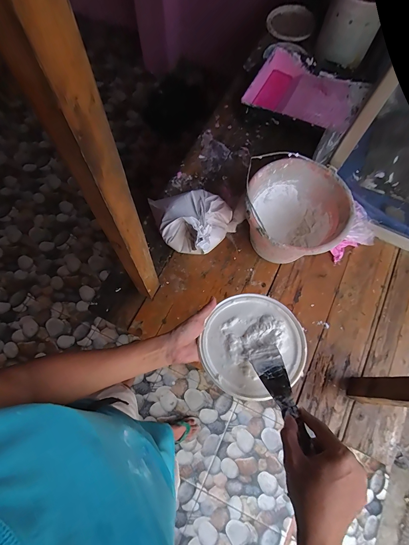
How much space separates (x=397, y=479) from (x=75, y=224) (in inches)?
84.20

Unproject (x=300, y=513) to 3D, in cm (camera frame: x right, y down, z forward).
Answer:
(9.5, 24.1, 25.2)

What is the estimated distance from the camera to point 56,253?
151.0 centimetres

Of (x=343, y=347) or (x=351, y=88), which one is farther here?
(x=351, y=88)

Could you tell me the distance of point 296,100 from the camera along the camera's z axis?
0.94 meters

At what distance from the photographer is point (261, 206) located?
0.75 meters

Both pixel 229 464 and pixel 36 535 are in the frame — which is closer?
pixel 36 535

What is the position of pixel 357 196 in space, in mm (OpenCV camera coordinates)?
(418, -202, 788)

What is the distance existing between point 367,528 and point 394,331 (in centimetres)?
113.3

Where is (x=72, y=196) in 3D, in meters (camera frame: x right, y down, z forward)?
(-0.775, -0.433, 1.613)

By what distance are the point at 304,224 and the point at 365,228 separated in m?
0.16

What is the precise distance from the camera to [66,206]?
1594 millimetres

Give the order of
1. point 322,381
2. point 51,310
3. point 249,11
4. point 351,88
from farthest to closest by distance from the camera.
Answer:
point 249,11, point 51,310, point 351,88, point 322,381

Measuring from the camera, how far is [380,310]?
71.0 centimetres

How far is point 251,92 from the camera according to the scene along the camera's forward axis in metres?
0.97

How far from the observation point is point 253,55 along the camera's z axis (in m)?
1.05

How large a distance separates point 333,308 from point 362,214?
25.8 cm

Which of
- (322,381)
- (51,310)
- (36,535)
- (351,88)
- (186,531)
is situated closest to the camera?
(36,535)

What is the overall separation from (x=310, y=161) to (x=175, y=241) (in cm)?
36.9

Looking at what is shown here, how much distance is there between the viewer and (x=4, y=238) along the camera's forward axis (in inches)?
60.23

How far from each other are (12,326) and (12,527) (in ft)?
4.84

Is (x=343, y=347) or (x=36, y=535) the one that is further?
(x=343, y=347)

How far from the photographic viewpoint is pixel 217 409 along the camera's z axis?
4.038ft
